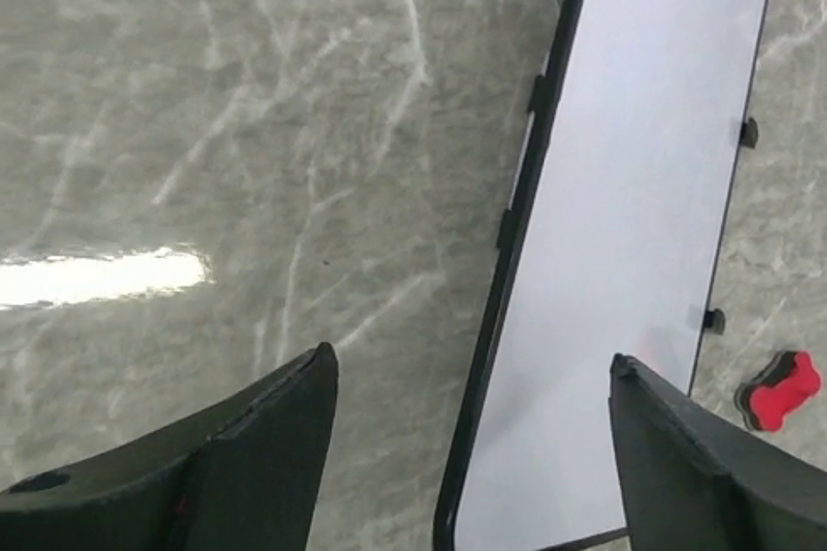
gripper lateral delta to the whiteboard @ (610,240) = 5.1 centimetres to the right.
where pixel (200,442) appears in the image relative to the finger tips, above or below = Below.
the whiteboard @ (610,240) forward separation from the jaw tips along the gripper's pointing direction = 11.0 centimetres.
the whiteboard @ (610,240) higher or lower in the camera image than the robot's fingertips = Higher.
